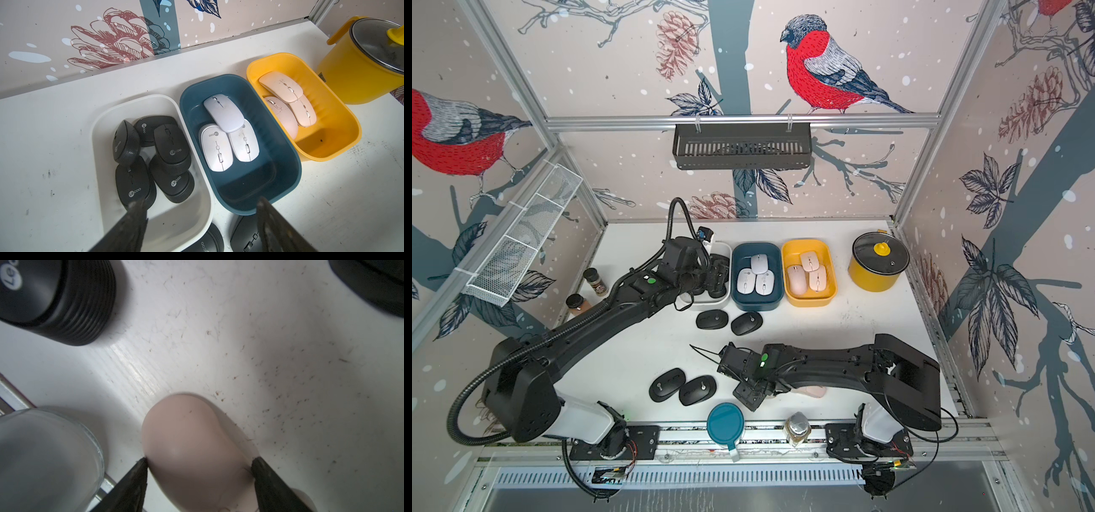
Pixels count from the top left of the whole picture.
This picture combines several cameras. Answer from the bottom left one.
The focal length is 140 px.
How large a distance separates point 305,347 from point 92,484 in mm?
179

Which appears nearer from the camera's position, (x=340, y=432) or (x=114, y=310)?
(x=114, y=310)

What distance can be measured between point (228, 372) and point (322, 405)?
0.281 feet

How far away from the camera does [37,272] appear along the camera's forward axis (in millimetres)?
63

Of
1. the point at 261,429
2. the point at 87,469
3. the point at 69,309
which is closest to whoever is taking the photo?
the point at 69,309

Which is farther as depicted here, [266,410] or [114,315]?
[266,410]

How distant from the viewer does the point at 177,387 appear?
107 millimetres

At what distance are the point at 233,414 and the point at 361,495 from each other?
0.156m

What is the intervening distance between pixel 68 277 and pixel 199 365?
0.080 meters

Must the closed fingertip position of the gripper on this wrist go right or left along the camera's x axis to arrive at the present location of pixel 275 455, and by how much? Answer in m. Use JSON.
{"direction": "right", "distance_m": 0.065}

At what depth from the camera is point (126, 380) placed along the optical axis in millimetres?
104

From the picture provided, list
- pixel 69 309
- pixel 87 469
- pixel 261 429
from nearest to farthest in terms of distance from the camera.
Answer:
pixel 69 309, pixel 87 469, pixel 261 429

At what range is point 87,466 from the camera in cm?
9.5

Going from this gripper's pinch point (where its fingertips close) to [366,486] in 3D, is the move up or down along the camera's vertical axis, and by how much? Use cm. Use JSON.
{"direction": "down", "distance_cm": 4.3}

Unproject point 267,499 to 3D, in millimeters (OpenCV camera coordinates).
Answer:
(36, 59, 78)

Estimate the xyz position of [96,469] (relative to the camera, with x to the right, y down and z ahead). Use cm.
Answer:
(-7.5, 5.7, 10.2)

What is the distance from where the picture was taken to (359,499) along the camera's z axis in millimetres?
140

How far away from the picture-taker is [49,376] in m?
0.100

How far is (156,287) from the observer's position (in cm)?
9.4

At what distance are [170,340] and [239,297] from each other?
0.055 metres

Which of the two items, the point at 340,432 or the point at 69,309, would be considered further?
the point at 340,432

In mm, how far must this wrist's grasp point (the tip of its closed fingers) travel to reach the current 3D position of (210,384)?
53

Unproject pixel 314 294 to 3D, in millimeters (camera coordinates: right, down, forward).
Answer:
(82, -61, 101)

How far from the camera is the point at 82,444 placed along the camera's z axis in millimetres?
97

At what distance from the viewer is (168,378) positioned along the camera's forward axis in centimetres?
10.6

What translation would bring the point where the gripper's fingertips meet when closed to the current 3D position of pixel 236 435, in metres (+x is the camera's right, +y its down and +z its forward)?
(0.029, -0.010, 0.024)
